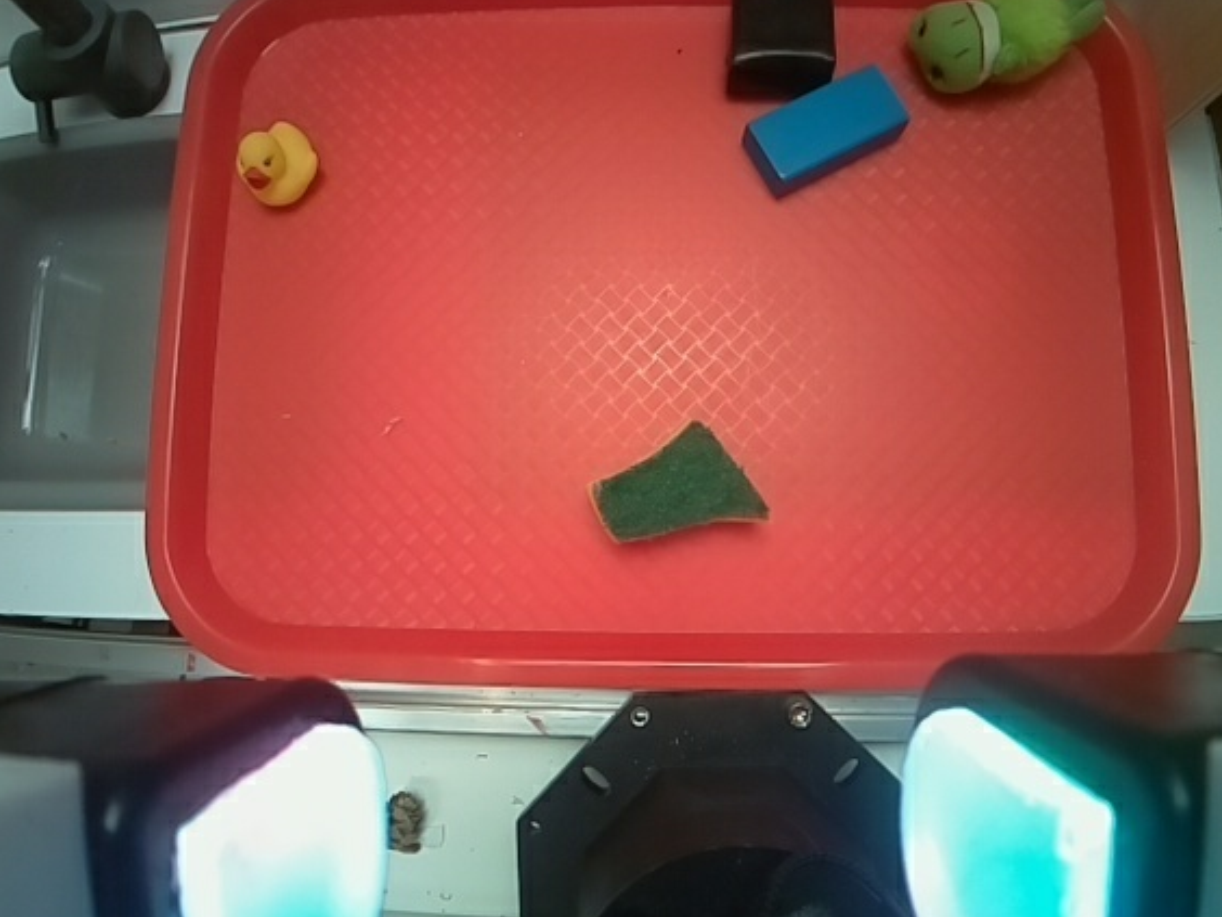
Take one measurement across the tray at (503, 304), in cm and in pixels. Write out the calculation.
Physical span: about 43.1 cm
Edges: (163, 311), (1181, 323)
Span in pixels = sqrt((1181 - 163)^2 + (323 - 311)^2) = 1018 px
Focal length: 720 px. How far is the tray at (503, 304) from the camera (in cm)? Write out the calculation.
Distance = focal length * physical span / span in pixels = 720 * 43.1 / 1018 = 30.5 cm
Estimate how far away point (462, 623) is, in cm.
29.3
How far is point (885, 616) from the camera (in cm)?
28.5
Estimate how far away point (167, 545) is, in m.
0.293
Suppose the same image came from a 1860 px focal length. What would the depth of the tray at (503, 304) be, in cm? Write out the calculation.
Distance = focal length * physical span / span in pixels = 1860 * 43.1 / 1018 = 78.7 cm
